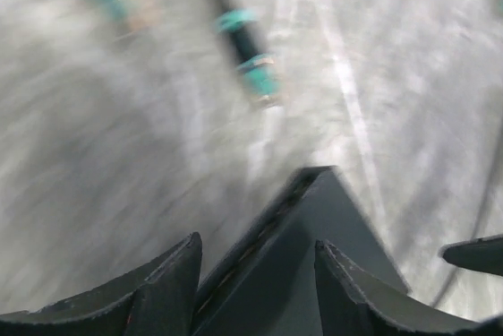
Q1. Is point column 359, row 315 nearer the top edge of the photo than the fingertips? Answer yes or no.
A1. No.

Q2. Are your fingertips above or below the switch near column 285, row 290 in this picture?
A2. Above.

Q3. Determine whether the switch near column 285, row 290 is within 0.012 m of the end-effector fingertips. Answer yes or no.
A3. No.

